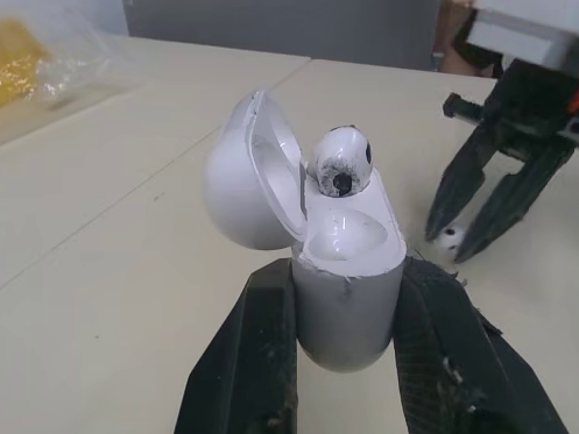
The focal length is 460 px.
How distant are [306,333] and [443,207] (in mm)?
167

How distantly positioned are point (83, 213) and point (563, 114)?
29.2cm

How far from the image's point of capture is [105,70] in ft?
1.638

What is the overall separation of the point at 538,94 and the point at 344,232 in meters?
0.180

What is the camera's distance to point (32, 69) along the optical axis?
47.6 centimetres

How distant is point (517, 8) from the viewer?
6.22 inches

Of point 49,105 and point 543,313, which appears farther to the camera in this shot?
point 49,105

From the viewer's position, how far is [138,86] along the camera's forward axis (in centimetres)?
53.7

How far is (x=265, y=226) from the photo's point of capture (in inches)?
3.16

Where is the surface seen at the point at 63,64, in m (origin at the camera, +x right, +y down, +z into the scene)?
(-0.234, -0.158, 0.485)

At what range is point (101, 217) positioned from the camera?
0.313 meters

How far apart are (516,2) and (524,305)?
150mm

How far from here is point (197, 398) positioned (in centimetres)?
6.2

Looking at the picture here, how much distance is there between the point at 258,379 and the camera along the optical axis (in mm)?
62

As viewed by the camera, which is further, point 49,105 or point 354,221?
point 49,105

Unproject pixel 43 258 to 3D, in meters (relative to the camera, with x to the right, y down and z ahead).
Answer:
(-0.146, 0.025, 0.276)

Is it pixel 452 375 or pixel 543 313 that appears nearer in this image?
pixel 452 375

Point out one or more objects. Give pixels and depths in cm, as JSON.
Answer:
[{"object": "earbud", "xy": [451, 234], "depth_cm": 22.4}, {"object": "case", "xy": [340, 291], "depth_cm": 7.5}]
